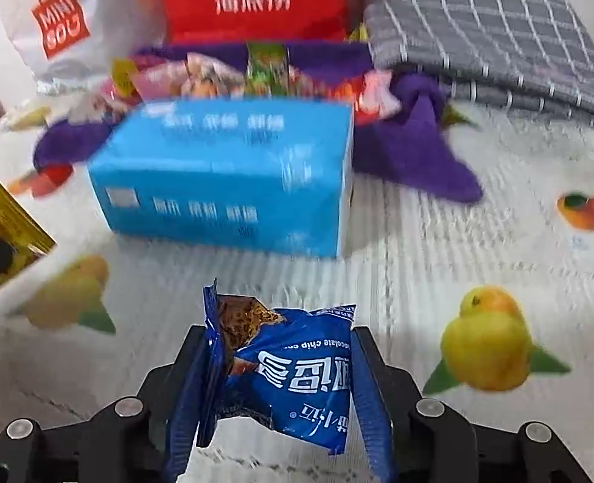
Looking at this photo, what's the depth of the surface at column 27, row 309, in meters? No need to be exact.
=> Estimated at 0.19 meters.
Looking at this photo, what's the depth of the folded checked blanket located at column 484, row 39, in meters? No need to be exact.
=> Estimated at 0.36 meters.
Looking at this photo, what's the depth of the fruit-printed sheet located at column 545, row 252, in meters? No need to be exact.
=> Estimated at 0.21 meters.
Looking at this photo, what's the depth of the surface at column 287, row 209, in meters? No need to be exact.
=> Estimated at 0.19 meters.
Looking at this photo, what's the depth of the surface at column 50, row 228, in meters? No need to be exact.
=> Estimated at 0.24 meters.
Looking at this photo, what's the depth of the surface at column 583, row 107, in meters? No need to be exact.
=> Estimated at 0.31 meters.
